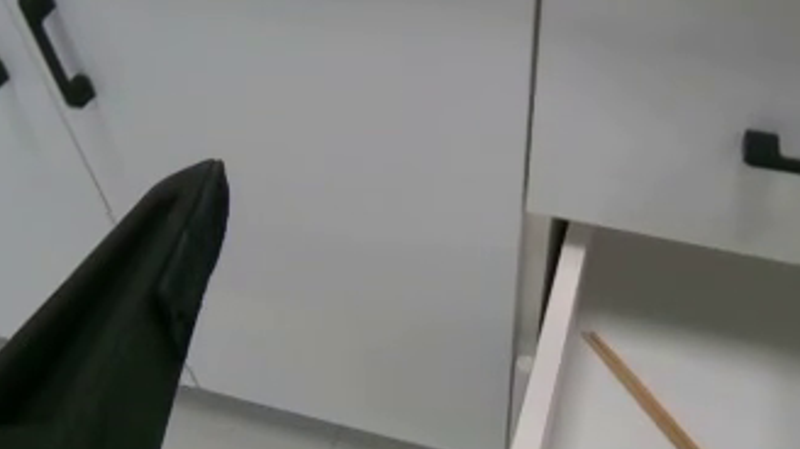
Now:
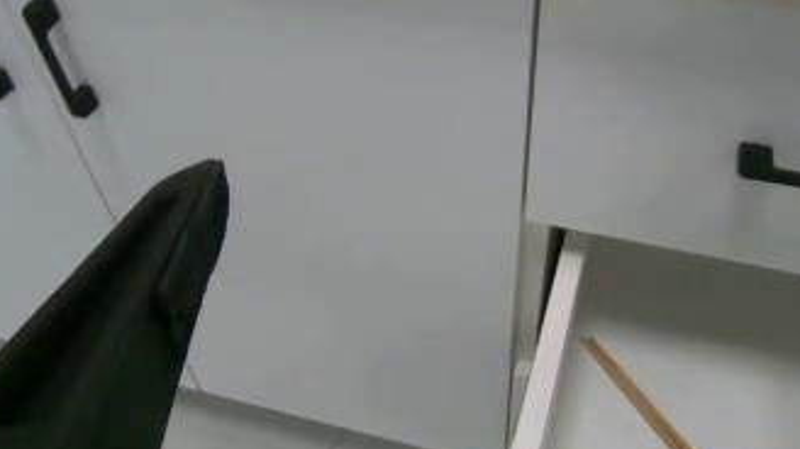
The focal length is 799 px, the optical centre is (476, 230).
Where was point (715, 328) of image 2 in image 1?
[719, 322]
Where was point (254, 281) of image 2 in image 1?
[253, 276]
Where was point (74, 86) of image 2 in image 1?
[70, 76]
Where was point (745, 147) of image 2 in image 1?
[750, 135]
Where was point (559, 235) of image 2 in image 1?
[561, 227]
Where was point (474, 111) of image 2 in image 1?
[475, 99]
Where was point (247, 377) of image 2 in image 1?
[246, 373]
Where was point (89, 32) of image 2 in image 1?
[85, 21]
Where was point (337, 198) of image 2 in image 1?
[337, 190]
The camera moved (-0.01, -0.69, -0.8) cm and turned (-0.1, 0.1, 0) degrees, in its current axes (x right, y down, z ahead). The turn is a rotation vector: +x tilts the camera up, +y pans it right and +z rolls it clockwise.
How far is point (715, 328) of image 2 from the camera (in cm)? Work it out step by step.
In image 1: (719, 322)
Lens distortion: small
Without the rotation = (719, 322) rotated by (0.1, -0.1, 0) degrees = (717, 321)
Shift in y = 321 − 328 = -7 px, too small to triangulate
Estimated depth ≈ 75.0 cm
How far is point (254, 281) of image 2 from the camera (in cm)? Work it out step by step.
In image 1: (253, 276)
Lens distortion: small
Without the rotation = (253, 276) rotated by (0.1, -0.1, 0) degrees = (252, 275)
Shift in y = 275 − 281 = -6 px, too small to triangulate
Estimated depth ≈ 74.6 cm
